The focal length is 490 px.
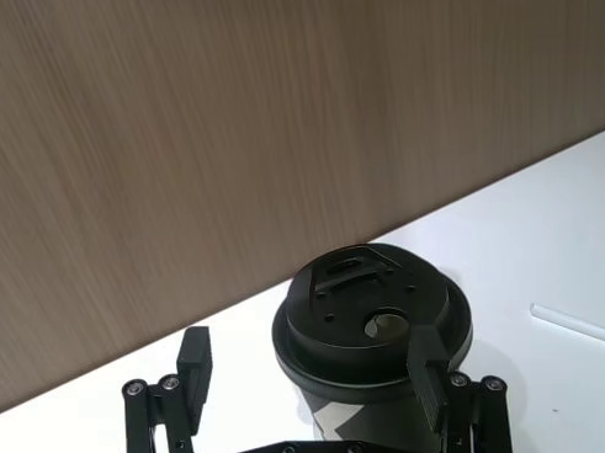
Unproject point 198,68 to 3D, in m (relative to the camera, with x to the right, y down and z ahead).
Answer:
(-0.070, -0.107, 0.331)

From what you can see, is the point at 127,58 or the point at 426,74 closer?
the point at 127,58

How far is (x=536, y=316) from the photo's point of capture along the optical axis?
32.1 cm

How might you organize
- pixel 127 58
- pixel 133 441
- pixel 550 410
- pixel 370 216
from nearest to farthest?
pixel 133 441
pixel 550 410
pixel 127 58
pixel 370 216

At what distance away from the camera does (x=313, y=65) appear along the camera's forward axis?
36.9cm

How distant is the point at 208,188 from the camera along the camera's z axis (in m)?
0.365

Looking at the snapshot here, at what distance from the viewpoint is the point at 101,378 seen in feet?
1.186

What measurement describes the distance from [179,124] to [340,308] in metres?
0.201

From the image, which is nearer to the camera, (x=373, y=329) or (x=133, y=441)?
(x=133, y=441)

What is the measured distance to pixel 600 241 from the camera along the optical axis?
381 millimetres

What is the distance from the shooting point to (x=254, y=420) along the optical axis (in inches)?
11.79

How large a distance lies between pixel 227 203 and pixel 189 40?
0.120m

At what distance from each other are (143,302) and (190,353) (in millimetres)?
228

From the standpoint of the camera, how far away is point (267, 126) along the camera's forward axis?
36.9 cm

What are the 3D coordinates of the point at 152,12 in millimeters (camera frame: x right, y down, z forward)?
(-94, -134, 305)

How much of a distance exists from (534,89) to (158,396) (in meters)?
0.476

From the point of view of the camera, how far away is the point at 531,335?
307 mm

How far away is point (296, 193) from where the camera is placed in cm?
40.3

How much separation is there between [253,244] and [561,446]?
253 mm

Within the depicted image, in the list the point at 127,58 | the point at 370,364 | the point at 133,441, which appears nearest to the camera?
the point at 133,441

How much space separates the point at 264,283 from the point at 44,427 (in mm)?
195

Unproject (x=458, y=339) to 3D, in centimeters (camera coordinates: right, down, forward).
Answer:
(6.0, 4.4, 18.6)

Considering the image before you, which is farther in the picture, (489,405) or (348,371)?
(348,371)
